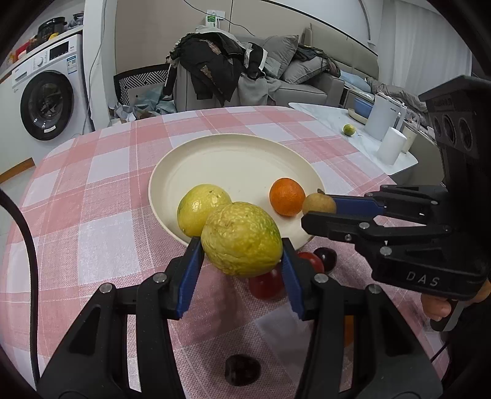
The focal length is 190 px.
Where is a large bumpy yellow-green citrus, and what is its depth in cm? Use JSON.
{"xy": [241, 238], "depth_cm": 9.2}
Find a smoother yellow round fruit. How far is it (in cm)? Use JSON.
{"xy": [195, 207], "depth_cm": 13.9}
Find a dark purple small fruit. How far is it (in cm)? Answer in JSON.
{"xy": [328, 255], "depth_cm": 14.8}
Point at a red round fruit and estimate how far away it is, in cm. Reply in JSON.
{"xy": [268, 286], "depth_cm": 12.4}
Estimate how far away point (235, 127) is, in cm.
34.9
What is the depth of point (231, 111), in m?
0.409
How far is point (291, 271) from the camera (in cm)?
8.7
